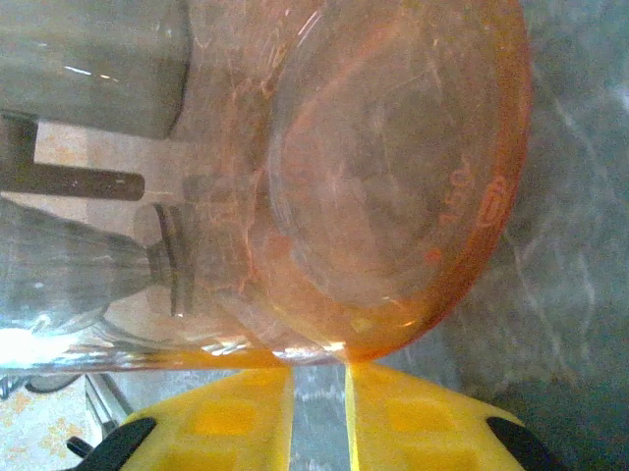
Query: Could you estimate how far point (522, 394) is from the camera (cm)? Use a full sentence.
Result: Point (522, 394) is at a depth of 7.2 centimetres.
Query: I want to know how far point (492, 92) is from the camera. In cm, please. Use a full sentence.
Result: Point (492, 92) is at a depth of 7.4 centimetres.
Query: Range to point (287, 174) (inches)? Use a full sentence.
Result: Seen from the camera, point (287, 174) lies at a depth of 5.1 inches.
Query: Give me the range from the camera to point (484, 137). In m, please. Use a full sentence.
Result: The camera sees point (484, 137) at a depth of 0.075 metres.
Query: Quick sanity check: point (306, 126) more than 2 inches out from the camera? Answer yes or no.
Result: yes
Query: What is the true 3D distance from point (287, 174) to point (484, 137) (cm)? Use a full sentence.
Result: Taking depth into account, point (287, 174) and point (484, 137) are 7.0 centimetres apart.
